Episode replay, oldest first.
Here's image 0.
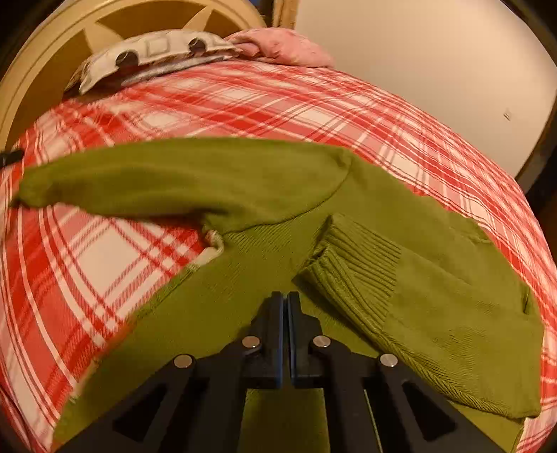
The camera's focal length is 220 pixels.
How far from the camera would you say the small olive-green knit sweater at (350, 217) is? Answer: approximately 6.7 inches
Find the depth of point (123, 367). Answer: approximately 2.8 inches
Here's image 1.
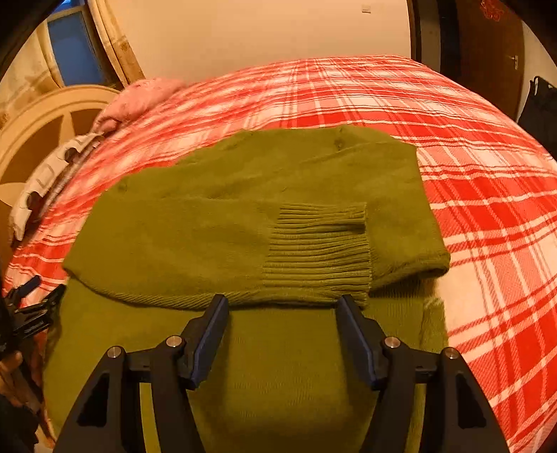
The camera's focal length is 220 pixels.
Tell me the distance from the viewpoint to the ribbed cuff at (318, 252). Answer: approximately 5.1 inches
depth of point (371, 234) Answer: approximately 5.0 inches
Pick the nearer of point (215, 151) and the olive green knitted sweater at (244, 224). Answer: the olive green knitted sweater at (244, 224)
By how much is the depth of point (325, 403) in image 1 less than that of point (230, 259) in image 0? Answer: 1.7 inches
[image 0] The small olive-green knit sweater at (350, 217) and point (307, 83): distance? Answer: approximately 20.6 inches
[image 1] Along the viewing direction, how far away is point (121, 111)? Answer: approximately 29.6 inches
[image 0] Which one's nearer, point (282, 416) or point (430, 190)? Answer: point (282, 416)
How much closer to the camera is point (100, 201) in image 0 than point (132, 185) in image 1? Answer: 5.2 inches
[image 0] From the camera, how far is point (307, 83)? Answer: approximately 20.2 inches
